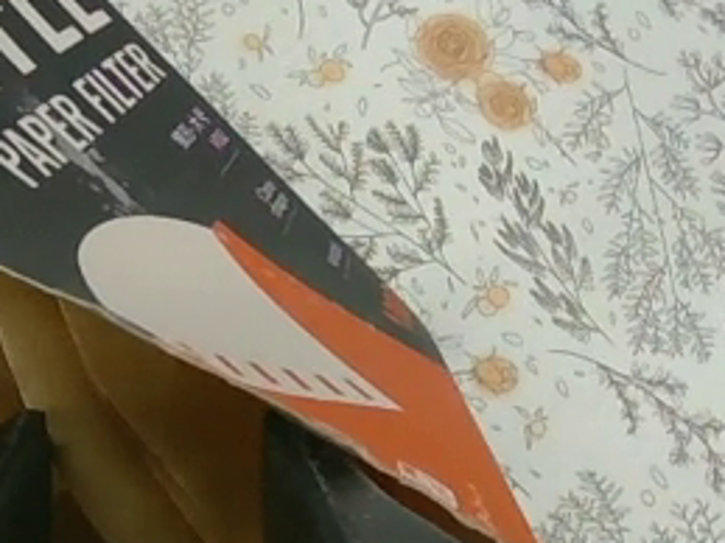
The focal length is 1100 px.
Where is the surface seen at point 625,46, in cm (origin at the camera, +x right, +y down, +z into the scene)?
(13.3, -11.6, 60.3)

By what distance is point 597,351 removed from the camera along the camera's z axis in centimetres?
53.0

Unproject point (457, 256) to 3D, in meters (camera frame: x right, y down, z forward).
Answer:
(0.043, -0.007, 0.533)

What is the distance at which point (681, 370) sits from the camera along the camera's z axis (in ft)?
1.758

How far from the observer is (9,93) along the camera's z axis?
0.539 ft

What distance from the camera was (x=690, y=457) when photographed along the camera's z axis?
1.704 feet

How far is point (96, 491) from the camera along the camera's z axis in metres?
0.147

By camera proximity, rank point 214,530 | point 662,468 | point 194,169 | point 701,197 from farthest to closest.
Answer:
point 701,197 → point 662,468 → point 194,169 → point 214,530

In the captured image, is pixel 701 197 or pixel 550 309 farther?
pixel 701 197

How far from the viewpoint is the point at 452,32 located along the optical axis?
58.4cm

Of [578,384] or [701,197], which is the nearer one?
[578,384]

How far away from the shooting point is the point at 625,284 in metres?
0.547

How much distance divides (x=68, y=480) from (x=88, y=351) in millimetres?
18

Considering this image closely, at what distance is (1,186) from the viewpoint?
0.477ft

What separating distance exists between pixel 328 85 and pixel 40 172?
0.406m

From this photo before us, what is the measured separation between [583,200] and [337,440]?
0.442 meters

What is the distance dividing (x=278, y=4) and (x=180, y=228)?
0.407m

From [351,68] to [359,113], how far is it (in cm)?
2.6

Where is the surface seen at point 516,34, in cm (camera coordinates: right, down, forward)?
(7.7, -12.2, 59.1)

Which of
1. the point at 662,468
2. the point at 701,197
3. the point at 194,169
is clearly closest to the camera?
the point at 194,169

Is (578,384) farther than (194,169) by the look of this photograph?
Yes

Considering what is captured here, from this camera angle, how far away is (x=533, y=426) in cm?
50.8

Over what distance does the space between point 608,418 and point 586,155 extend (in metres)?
0.134
